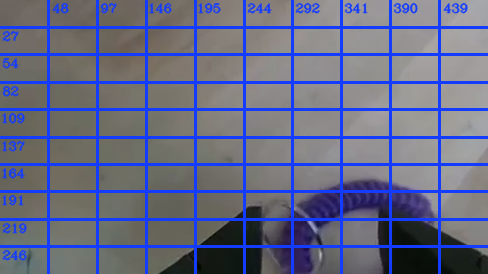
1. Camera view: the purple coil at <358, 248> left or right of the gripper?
right
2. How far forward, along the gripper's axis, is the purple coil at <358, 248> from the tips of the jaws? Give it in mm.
14 millimetres
